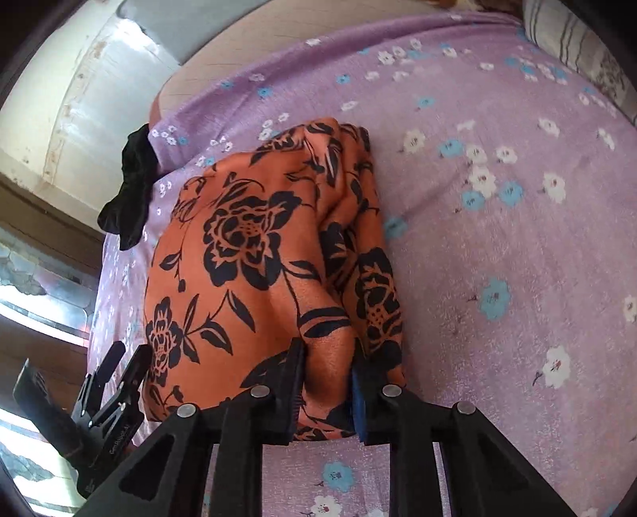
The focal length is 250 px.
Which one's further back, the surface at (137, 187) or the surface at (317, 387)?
the surface at (137, 187)
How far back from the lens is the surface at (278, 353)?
122 millimeters
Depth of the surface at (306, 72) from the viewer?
292 millimeters
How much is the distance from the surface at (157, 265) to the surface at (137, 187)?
468 millimeters
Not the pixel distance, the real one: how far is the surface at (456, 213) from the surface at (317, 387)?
138 millimeters
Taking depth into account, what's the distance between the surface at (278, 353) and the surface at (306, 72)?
416 millimeters
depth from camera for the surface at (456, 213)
144 millimeters
